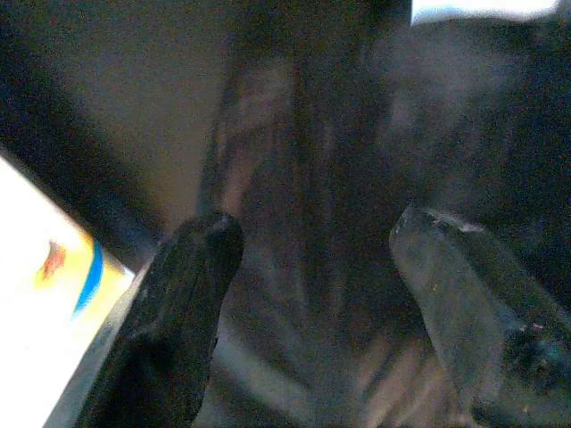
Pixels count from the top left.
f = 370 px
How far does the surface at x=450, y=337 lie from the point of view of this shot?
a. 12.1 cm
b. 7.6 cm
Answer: b. 7.6 cm
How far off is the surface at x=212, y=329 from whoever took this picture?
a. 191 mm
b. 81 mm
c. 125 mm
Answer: b. 81 mm
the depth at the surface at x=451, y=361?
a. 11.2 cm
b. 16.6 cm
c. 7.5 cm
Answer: c. 7.5 cm
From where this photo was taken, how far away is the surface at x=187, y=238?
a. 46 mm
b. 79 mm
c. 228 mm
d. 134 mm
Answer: b. 79 mm
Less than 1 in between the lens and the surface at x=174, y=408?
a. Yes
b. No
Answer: b. No
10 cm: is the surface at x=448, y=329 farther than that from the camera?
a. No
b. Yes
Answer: a. No
